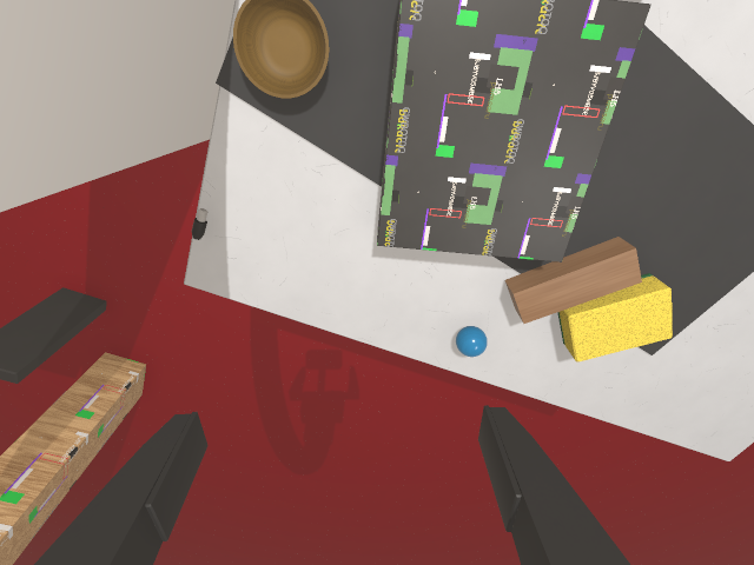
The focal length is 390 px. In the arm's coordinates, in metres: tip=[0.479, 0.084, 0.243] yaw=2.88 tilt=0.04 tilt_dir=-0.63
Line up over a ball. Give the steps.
Ball: pixel (471, 341)
Spot straight below the gripper: (370, 187)
Offset right in the picture ~ 0.124 m
Offset up in the picture ~ -0.182 m
Picture right, in the arm's axes = (cos(yaw), sin(yaw)) = (cos(2.88), sin(2.88)) = (-0.966, 0.259)
Picture up, in the arm's axes = (-sin(yaw), cos(yaw)) = (-0.259, -0.966)
Move = offset right * picture right + offset up * picture up = 0.124 * (-0.966, 0.259) + (-0.182) * (-0.259, -0.966) = (-0.073, 0.208) m
Target = tip + move = (0.479, 0.084) + (-0.073, 0.208) = (0.406, 0.292) m
Length of the move = sqrt((-0.073)**2 + 0.208**2) = 0.220 m
Lined up before moving (within 0.02 m)? 0.220 >= 0.02, so no
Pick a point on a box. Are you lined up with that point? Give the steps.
Box: pixel (500, 120)
Spot straight below the gripper: (370, 187)
Offset right in the picture ~ 0.119 m
Offset up in the picture ~ 0.072 m
Picture right, in the arm's axes = (cos(yaw), sin(yaw)) = (cos(2.88), sin(2.88)) = (-0.966, 0.259)
Picture up, in the arm's axes = (-sin(yaw), cos(yaw)) = (-0.259, -0.966)
Move = offset right * picture right + offset up * picture up = 0.119 * (-0.966, 0.259) + 0.072 * (-0.259, -0.966) = (-0.134, -0.039) m
Target = tip + move = (0.479, 0.084) + (-0.134, -0.039) = (0.345, 0.045) m
Length of the move = sqrt((-0.134)**2 + (-0.039)**2) = 0.140 m
Lined up (within 0.02 m)? 0.140 >= 0.02, so no
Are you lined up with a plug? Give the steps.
Plug: pixel (199, 224)
Spot straight below the gripper: (370, 187)
Offset right in the picture ~ -0.193 m
Offset up in the picture ~ -0.038 m
Picture right, in the arm's axes = (cos(yaw), sin(yaw)) = (cos(2.88), sin(2.88)) = (-0.966, 0.259)
Picture up, in the arm's axes = (-sin(yaw), cos(yaw)) = (-0.259, -0.966)
Move = offset right * picture right + offset up * picture up = -0.193 * (-0.966, 0.259) + (-0.038) * (-0.259, -0.966) = (0.196, -0.013) m
Target = tip + move = (0.479, 0.084) + (0.196, -0.013) = (0.675, 0.071) m
Length of the move = sqrt(0.196**2 + (-0.013)**2) = 0.196 m
Lined up (within 0.02 m)? 0.196 >= 0.02, so no
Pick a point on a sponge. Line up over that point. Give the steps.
Sponge: pixel (619, 320)
Spot straight below the gripper: (370, 187)
Offset right in the picture ~ 0.292 m
Offset up in the picture ~ -0.147 m
Picture right, in the arm's axes = (cos(yaw), sin(yaw)) = (cos(2.88), sin(2.88)) = (-0.966, 0.259)
Picture up, in the arm's axes = (-sin(yaw), cos(yaw)) = (-0.259, -0.966)
Move = offset right * picture right + offset up * picture up = 0.292 * (-0.966, 0.259) + (-0.147) * (-0.259, -0.966) = (-0.244, 0.218) m
Target = tip + move = (0.479, 0.084) + (-0.244, 0.218) = (0.235, 0.302) m
Length of the move = sqrt((-0.244)**2 + 0.218**2) = 0.327 m
Lined up before moving (within 0.02 m)? 0.327 >= 0.02, so no
